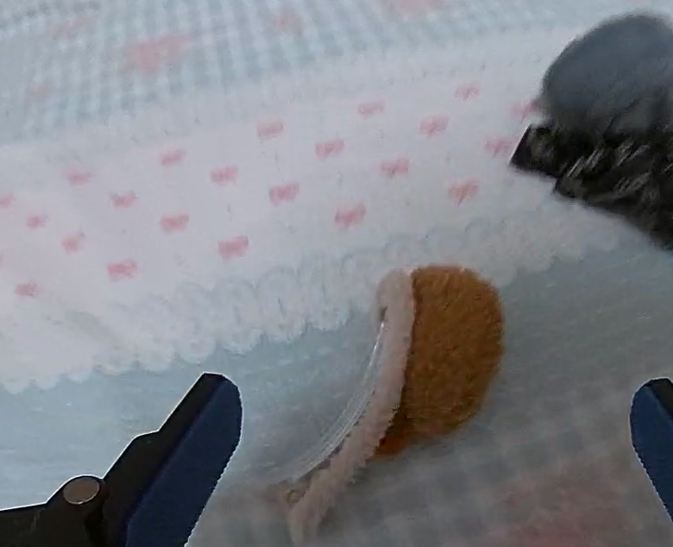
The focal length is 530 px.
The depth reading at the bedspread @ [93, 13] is 409 millimeters.
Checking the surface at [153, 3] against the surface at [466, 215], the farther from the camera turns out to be the surface at [153, 3].
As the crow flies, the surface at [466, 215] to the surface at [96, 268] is 209 millimeters.
